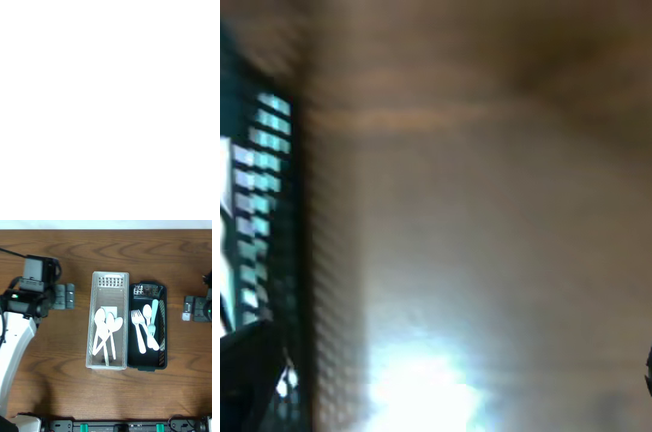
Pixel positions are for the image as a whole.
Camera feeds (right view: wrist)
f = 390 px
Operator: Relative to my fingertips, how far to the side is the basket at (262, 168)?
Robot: Left by 5.1 in.
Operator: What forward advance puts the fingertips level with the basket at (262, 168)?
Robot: 6.6 in.
